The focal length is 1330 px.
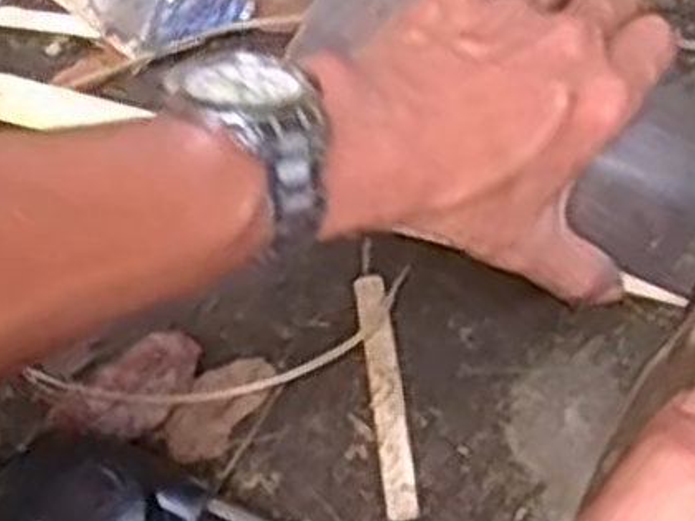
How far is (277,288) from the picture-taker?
24.16 inches

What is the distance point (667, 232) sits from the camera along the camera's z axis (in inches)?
18.12

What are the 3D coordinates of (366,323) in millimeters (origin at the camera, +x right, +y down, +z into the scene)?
(8, 28, 598)

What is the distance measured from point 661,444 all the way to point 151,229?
0.435 ft

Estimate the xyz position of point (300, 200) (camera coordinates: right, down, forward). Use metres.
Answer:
(-0.013, -0.016, 0.364)

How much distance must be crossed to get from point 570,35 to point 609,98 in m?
0.024

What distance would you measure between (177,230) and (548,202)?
0.149 meters

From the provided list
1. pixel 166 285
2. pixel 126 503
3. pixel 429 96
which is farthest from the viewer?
pixel 126 503

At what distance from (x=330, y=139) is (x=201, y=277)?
0.189 feet

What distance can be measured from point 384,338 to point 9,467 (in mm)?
174

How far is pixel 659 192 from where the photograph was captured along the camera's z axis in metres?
0.456

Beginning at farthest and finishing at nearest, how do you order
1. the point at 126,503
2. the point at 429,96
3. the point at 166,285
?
the point at 126,503 > the point at 429,96 > the point at 166,285

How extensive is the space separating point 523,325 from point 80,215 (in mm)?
320

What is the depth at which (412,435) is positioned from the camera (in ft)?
1.939

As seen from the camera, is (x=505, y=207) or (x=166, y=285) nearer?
(x=166, y=285)

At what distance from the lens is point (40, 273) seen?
0.313 meters

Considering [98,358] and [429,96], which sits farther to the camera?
[98,358]

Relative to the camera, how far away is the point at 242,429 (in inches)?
23.35

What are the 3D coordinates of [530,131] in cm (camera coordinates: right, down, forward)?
(5.7, -4.0, 41.4)

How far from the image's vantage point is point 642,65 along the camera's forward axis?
0.451m

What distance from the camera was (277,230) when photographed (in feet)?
1.186

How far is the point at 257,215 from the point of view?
353mm
